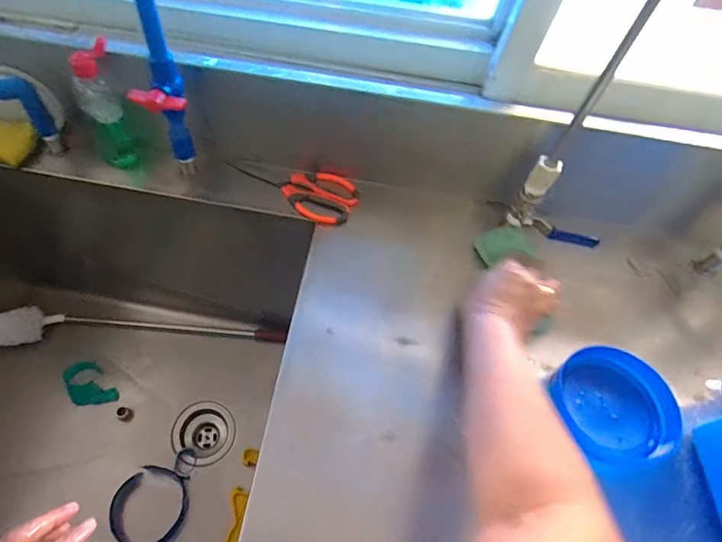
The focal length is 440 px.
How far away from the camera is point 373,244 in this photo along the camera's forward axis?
574 mm

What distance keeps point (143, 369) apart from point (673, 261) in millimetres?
1065

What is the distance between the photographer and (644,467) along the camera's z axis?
490mm

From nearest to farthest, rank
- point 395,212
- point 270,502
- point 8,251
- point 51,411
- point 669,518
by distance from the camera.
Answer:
point 270,502, point 669,518, point 395,212, point 8,251, point 51,411

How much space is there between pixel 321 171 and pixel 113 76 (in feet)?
0.972

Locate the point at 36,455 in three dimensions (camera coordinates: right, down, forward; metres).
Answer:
(-0.669, 0.380, 0.842)

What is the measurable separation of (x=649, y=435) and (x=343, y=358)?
33.0cm

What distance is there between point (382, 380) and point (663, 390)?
0.297 metres

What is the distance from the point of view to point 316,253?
1.886ft

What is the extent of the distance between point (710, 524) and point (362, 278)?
0.413 m

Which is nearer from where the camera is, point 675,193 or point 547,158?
point 547,158

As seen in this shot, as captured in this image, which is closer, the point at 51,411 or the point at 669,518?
the point at 669,518

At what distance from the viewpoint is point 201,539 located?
704 millimetres

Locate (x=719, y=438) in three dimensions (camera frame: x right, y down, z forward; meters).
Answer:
(0.339, 0.160, 0.457)

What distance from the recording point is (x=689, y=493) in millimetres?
469

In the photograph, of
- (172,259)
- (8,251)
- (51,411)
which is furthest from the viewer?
(172,259)

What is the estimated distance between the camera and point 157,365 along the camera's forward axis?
1.038 m

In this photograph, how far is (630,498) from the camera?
19.08 inches

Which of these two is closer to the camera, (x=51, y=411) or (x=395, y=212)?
(x=395, y=212)

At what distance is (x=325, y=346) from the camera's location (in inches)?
19.96

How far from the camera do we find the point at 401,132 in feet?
1.968

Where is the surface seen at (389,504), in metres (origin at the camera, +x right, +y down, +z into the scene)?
(0.026, 0.233, 0.445)

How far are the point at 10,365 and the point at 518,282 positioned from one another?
0.927m
